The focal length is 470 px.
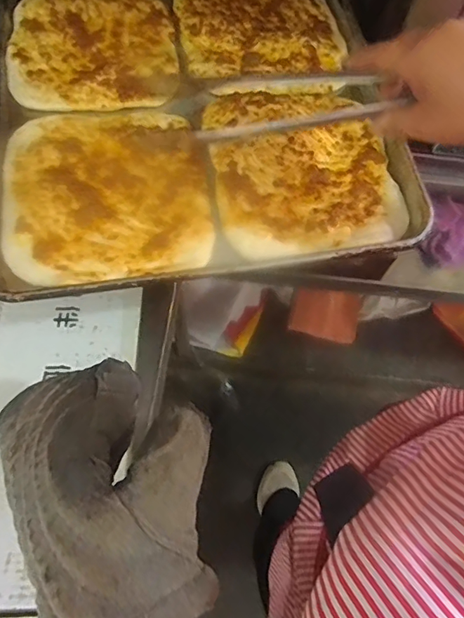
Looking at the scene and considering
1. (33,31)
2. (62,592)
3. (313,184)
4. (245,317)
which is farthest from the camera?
(245,317)

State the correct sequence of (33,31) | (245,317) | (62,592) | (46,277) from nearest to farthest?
(62,592) → (46,277) → (33,31) → (245,317)

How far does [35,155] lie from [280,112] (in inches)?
9.43

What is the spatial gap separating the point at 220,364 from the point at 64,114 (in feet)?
2.72

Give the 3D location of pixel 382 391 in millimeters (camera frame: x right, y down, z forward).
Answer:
(414, 219, 1320)

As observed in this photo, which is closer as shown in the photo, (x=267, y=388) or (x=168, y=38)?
(x=168, y=38)

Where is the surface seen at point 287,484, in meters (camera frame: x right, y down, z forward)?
(0.139, 0.426, 1.223)

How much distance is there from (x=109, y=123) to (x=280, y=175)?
0.18 meters

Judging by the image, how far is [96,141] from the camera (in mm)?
459

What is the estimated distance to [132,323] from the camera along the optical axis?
0.54 meters

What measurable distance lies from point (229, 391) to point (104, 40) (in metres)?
0.85

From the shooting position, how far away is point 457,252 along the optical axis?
0.70 meters

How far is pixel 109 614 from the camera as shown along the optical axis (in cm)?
26.4

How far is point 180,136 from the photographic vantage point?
46.4cm

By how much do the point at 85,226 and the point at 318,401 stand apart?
101.3cm

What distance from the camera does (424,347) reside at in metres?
1.19

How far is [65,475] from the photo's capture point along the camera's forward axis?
0.28 m

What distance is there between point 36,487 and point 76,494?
31mm

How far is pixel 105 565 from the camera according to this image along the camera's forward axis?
0.27 metres

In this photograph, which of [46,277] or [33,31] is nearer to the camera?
[46,277]

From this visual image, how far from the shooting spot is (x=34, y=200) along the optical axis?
0.42 meters

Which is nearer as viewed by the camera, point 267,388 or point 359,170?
point 359,170

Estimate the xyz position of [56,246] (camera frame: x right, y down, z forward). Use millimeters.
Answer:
(-152, -56, 412)
